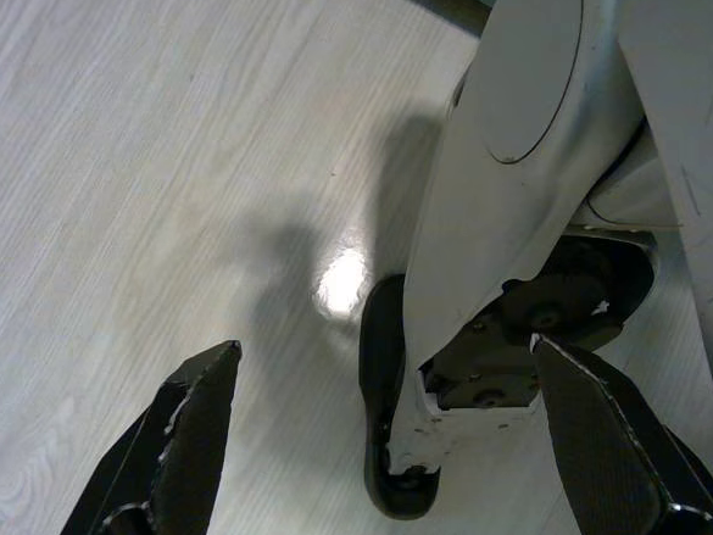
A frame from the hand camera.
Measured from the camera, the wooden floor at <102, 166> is 45.8 cm away.
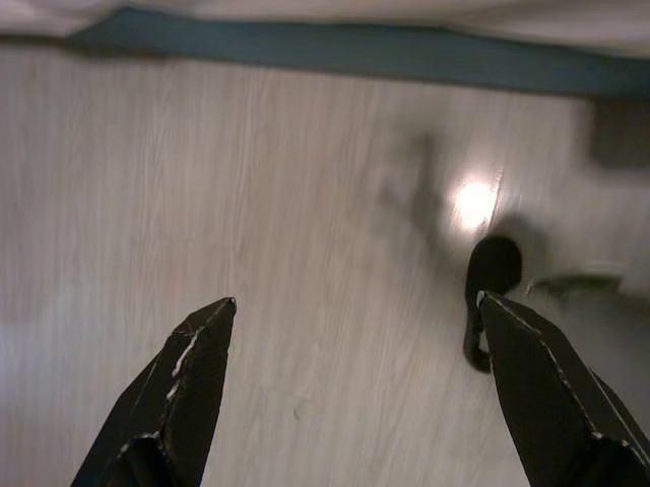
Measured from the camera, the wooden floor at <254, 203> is 65.9 cm away.
